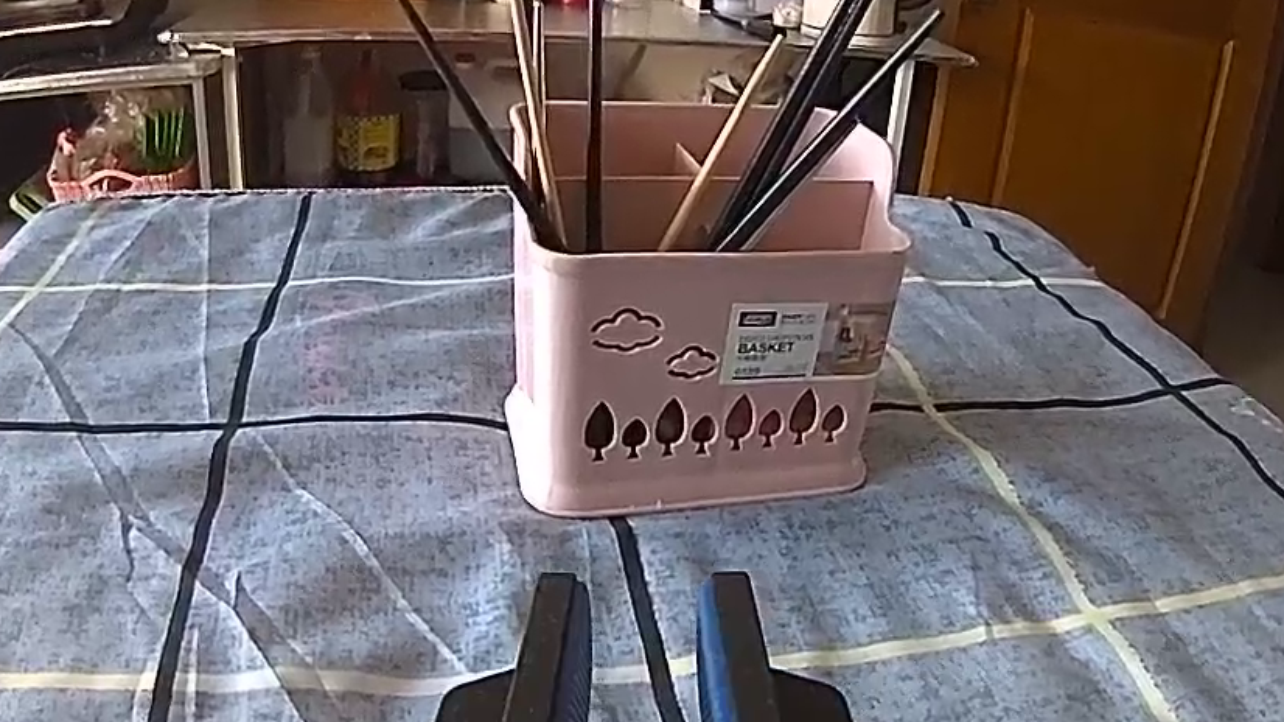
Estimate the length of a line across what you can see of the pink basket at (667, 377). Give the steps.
True size ≈ 14.5 cm
Edges: (515, 304), (889, 323)
Size in the image = √((889 - 515)² + (323 - 304)²) = 374 px
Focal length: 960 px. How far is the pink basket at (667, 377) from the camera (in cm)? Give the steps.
Distance = focal length · true size / size in the image = 960 · 14.5 / 374 = 37.2 cm
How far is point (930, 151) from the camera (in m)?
1.573
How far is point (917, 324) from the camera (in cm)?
54.2
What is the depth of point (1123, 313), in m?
0.584
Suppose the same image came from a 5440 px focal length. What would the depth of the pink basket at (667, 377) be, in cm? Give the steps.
Distance = focal length · true size / size in the image = 5440 · 14.5 / 374 = 210.9 cm
